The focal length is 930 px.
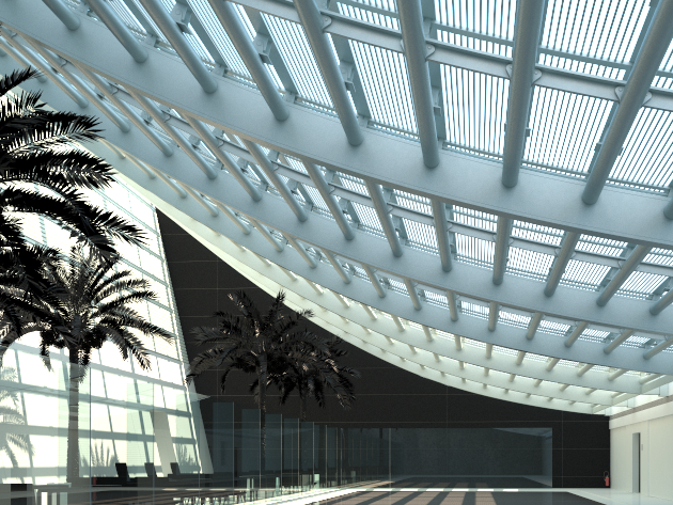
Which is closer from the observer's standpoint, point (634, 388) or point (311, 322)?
point (634, 388)

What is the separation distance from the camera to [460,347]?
28.6 m

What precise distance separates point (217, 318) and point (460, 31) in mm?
35923

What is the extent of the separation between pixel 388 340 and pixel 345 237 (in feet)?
56.2

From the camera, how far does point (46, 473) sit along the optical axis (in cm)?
1283

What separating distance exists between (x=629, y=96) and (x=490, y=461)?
32950 millimetres

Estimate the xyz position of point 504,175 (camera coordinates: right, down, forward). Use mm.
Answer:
(1928, -857, 11003)

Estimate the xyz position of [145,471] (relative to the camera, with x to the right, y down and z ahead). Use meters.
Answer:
(-3.46, 3.90, 16.59)

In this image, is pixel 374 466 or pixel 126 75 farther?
pixel 374 466

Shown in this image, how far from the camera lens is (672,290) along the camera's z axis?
14802 mm

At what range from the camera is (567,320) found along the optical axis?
20.0 meters

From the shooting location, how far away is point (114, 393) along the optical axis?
15484 mm

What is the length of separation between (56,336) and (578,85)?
1939 cm

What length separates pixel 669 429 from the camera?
27.8 metres

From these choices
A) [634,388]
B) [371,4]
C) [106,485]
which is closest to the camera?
[371,4]

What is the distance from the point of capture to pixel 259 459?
25139mm

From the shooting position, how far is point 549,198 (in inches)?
442

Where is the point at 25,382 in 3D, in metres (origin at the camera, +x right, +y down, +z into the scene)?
(-4.11, 1.72, 12.50)

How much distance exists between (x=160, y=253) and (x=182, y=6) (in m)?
33.8

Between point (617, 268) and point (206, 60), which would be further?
point (617, 268)

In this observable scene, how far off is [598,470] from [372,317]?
16.5 m

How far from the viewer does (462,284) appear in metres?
17.3

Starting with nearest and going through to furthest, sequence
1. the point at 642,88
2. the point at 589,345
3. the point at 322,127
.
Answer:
1. the point at 642,88
2. the point at 322,127
3. the point at 589,345
